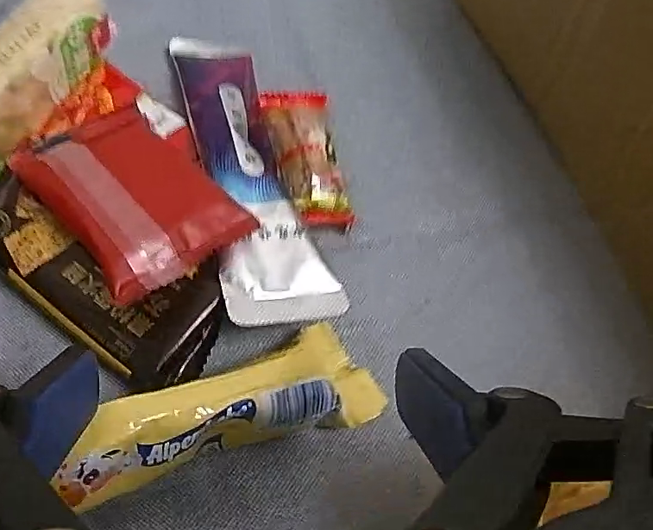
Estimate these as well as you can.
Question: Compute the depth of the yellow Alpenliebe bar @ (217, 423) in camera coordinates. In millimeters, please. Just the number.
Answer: 177

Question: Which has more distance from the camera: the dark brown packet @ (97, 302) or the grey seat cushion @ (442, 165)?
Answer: grey seat cushion

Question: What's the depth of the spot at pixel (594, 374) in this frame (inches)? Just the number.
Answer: 9.5

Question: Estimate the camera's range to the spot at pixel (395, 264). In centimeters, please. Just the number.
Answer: 25.5

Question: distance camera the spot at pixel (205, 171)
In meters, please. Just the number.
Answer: 0.226

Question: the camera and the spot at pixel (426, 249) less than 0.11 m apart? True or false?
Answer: false

